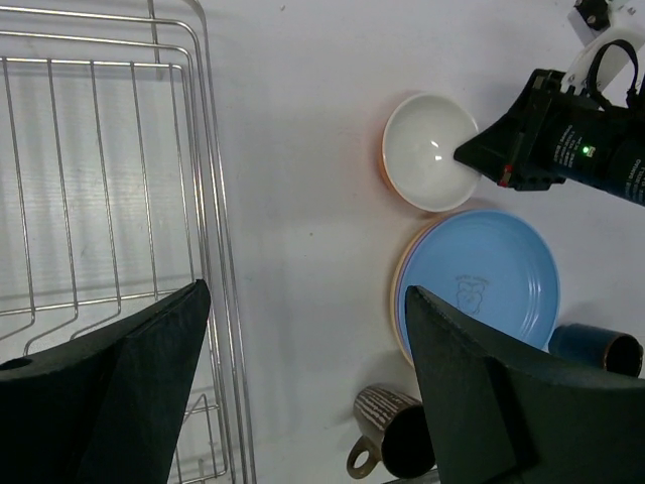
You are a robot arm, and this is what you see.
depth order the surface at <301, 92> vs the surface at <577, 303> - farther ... The surface at <577, 303>
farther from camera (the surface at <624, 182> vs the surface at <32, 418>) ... The surface at <624, 182>
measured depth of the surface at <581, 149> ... 30.0 cm
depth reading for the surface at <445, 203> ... 41.7 cm
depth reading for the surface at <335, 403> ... 41.8 cm
